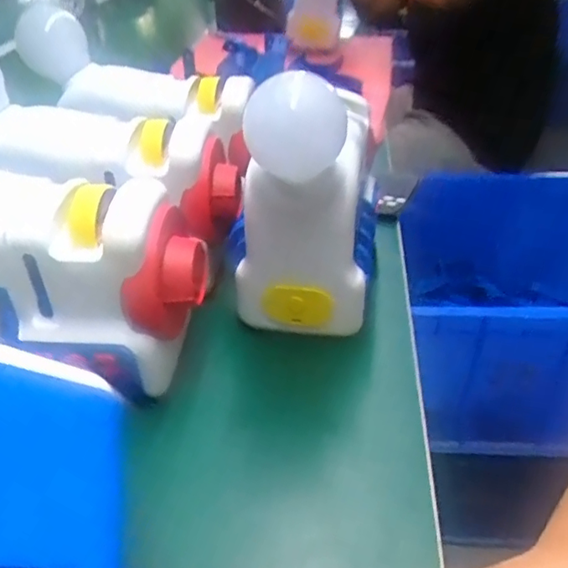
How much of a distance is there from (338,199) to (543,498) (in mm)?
810

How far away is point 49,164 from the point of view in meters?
0.422

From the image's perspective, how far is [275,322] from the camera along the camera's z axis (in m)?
0.418

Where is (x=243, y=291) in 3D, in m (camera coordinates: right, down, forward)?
(-0.030, 0.006, 0.409)

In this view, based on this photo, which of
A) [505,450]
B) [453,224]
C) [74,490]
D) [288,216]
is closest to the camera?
[74,490]

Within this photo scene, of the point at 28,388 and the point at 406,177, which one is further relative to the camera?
the point at 406,177

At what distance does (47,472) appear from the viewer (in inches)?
7.46

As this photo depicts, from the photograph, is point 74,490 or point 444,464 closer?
point 74,490

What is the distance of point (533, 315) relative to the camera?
718 mm

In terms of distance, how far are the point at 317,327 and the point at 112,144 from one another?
0.205 m

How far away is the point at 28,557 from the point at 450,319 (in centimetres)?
62.9

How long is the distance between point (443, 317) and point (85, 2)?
1.566m

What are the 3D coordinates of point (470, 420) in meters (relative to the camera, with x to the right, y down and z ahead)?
(0.280, 0.205, 0.841)

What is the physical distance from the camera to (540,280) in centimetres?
111.3

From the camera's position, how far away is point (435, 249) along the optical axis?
1.076 meters

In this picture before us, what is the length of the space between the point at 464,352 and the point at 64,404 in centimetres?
65.2

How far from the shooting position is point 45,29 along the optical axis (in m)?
0.506

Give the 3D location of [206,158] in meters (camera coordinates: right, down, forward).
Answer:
(-0.060, -0.096, 0.430)

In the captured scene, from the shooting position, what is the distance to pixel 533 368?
2.565 feet

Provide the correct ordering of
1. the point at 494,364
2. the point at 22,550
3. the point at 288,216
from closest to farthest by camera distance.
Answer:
the point at 22,550 → the point at 288,216 → the point at 494,364

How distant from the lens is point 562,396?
813mm

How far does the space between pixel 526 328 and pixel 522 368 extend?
0.077 meters
